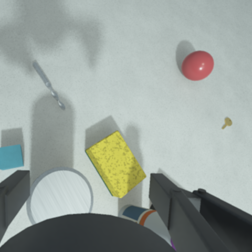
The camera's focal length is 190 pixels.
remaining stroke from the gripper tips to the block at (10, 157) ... 12 centimetres
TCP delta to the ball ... 23 centimetres right / 14 centimetres up / 27 centimetres forward
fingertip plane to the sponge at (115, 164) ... 15 centimetres
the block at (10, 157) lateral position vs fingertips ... 11 centimetres left
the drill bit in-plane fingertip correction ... 8 centimetres left / 9 centimetres up
